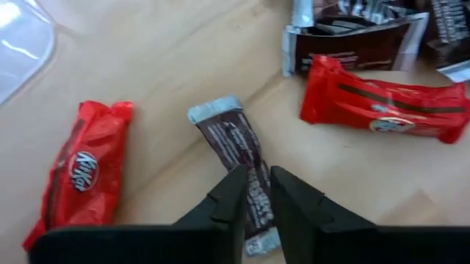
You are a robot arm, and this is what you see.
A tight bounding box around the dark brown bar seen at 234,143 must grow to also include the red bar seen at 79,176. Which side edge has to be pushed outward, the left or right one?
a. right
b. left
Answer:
b.
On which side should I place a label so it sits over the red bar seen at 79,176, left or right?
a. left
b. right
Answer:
a.
